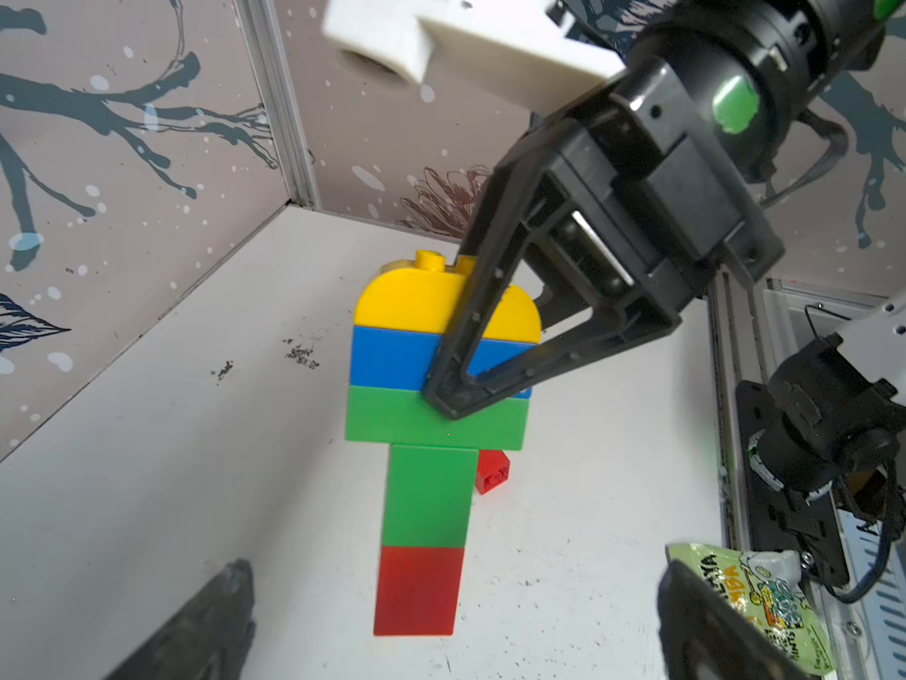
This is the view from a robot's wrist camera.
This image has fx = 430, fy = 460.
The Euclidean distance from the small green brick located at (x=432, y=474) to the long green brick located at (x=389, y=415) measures 2.7 cm.
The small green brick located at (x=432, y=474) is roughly 3.1 cm across.
